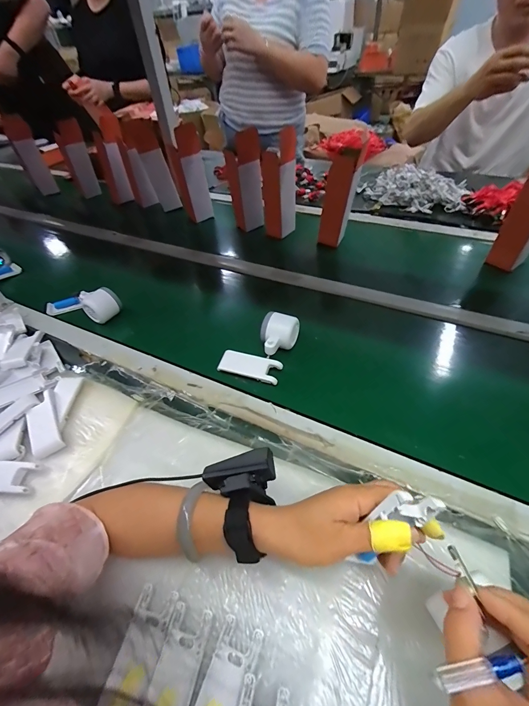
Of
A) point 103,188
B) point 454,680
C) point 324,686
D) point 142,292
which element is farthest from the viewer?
point 103,188

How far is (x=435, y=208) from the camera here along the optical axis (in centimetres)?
88.7

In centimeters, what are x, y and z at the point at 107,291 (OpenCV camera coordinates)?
(-31.9, -12.5, 63.7)

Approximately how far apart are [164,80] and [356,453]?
115.5cm

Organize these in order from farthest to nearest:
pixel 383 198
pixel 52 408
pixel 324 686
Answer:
pixel 383 198 → pixel 52 408 → pixel 324 686

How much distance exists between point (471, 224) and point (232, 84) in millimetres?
999

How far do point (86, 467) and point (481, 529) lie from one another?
0.494 metres

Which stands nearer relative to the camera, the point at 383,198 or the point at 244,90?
the point at 383,198

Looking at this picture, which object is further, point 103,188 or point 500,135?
point 103,188

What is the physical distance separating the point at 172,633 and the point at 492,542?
346mm

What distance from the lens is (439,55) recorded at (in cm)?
105.5

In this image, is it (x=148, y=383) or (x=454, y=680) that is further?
(x=148, y=383)

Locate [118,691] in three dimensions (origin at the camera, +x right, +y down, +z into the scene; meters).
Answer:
(-0.129, 0.299, 0.277)

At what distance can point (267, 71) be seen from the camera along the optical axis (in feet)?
3.552

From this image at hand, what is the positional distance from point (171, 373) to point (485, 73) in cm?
102.2

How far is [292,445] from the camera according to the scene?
0.428 m

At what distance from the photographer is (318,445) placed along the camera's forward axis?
1.407 ft

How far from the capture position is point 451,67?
106.2cm

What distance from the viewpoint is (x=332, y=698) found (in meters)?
0.266

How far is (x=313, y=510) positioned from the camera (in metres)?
0.268

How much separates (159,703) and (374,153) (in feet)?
6.617

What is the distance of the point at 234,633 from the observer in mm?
301

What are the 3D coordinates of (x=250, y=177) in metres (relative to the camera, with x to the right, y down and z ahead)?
(-0.034, -0.438, 0.782)
